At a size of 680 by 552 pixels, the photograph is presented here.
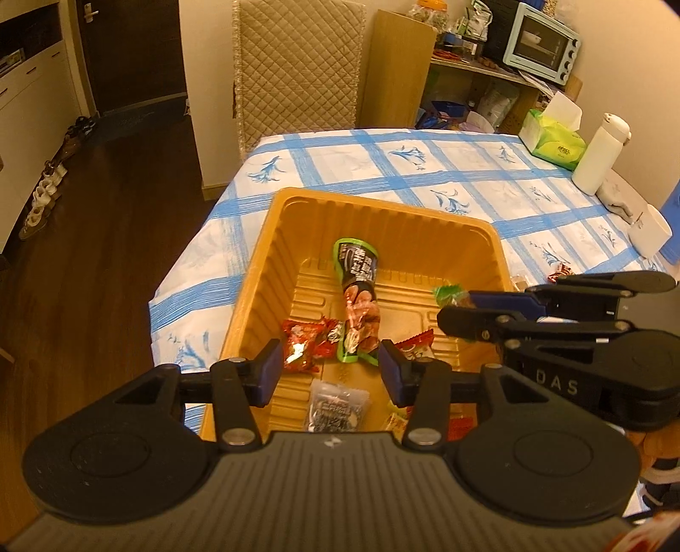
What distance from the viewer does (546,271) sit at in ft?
1.105

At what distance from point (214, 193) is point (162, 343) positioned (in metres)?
1.304

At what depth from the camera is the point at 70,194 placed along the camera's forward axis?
1.391 m

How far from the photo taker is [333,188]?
0.383 m

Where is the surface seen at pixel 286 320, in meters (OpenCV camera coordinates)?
(-0.037, 0.043, 0.257)

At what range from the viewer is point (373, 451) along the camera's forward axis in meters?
0.056

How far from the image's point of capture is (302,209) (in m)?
0.275

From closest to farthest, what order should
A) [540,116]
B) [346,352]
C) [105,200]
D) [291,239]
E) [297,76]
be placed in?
[346,352] → [291,239] → [540,116] → [297,76] → [105,200]

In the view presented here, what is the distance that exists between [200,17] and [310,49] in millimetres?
426

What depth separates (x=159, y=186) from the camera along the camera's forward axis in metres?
1.461

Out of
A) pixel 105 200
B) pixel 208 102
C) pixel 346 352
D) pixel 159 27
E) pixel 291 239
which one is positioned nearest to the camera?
pixel 346 352

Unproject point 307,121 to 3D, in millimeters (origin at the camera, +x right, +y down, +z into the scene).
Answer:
(-85, -510, 1013)

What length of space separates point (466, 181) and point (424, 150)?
0.086 meters

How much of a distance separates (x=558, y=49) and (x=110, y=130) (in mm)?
2898

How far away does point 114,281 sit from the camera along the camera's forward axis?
109.2 cm

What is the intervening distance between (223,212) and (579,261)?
48.7 cm

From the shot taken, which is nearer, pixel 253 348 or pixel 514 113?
pixel 253 348

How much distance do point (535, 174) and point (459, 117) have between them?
0.764 metres

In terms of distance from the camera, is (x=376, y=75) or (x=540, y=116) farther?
(x=376, y=75)

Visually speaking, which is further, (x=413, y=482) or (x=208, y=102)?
(x=208, y=102)

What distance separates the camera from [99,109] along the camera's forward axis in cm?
200.1

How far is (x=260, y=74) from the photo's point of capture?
839 millimetres

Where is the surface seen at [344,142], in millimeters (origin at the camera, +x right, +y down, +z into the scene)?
(18, -191, 455)
